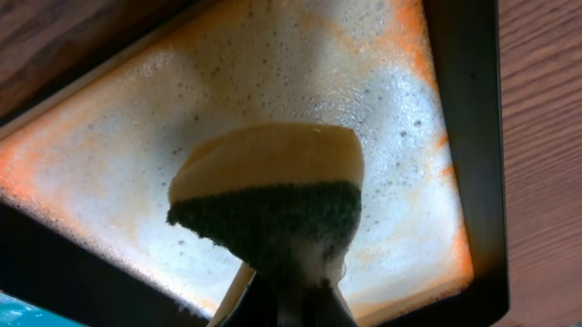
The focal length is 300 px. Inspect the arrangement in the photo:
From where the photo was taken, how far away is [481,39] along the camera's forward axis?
0.088 m

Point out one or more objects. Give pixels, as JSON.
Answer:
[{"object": "yellow sponge", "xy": [273, 182]}]

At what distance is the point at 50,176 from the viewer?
11.7 cm

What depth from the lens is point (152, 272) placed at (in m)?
0.161

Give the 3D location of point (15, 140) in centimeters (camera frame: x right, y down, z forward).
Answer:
(-9.9, -0.8, 10.7)

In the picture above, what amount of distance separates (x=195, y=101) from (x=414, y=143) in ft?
0.329

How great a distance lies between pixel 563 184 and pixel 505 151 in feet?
0.230

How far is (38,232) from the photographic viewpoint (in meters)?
0.126

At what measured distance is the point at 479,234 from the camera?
0.171 m

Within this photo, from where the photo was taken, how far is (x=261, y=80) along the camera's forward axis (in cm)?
11.2

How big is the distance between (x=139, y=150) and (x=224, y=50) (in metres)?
0.053

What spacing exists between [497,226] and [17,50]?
213 mm

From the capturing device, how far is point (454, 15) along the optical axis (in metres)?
0.094

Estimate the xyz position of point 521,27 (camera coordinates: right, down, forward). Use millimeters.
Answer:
(103, -60, 129)

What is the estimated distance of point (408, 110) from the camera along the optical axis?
129mm

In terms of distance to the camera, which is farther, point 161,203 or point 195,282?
point 195,282

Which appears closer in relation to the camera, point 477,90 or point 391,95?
point 477,90
